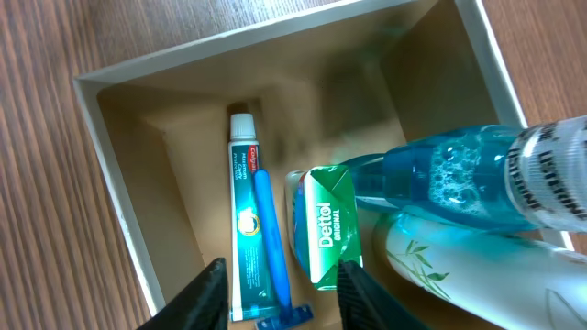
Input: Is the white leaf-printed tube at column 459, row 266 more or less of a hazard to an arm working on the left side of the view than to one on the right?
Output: less
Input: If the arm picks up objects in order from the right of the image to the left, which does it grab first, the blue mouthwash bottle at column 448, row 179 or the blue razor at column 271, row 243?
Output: the blue mouthwash bottle
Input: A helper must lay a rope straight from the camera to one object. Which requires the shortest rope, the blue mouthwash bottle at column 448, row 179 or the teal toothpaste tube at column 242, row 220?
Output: the blue mouthwash bottle
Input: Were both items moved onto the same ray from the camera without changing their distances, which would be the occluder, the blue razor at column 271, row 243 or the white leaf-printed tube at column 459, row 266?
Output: the white leaf-printed tube
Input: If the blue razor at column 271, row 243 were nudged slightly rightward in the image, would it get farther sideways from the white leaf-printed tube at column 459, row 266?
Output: no
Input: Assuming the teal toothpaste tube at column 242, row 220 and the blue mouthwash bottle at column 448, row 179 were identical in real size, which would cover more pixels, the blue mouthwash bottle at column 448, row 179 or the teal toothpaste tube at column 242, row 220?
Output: the blue mouthwash bottle
